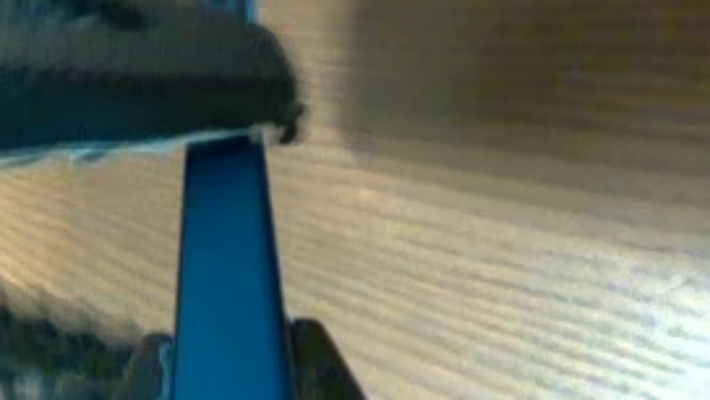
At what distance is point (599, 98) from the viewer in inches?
6.33

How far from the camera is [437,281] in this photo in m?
0.193

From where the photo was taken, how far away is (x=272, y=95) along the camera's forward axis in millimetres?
103

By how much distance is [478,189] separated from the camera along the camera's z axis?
182 mm

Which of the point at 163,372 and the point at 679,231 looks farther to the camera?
the point at 679,231

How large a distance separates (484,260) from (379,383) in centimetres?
4.5

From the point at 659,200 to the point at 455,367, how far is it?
0.196 ft

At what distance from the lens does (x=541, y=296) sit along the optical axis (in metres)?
0.176

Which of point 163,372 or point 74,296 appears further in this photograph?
point 74,296

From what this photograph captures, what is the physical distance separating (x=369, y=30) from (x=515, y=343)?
0.074 m

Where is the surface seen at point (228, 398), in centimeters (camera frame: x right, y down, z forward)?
(-1.1, 1.7, 7.4)

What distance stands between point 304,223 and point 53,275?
15.0cm

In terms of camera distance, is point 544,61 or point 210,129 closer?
point 210,129

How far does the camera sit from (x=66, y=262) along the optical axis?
316 mm

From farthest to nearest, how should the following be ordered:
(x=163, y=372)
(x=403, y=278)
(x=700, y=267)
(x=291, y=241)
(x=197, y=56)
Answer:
(x=291, y=241)
(x=403, y=278)
(x=700, y=267)
(x=197, y=56)
(x=163, y=372)

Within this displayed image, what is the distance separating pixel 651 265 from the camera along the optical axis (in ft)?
0.525

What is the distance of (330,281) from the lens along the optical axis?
217 millimetres

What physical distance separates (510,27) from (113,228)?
0.550 feet

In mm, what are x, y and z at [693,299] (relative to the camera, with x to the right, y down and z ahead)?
(55, 16, 156)

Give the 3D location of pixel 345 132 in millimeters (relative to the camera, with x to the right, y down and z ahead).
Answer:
(-3, -16, 206)

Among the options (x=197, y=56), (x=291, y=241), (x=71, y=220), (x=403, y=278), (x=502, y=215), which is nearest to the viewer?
(x=197, y=56)

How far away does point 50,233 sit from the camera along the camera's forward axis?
1.057 feet

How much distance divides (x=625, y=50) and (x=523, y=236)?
0.041 meters
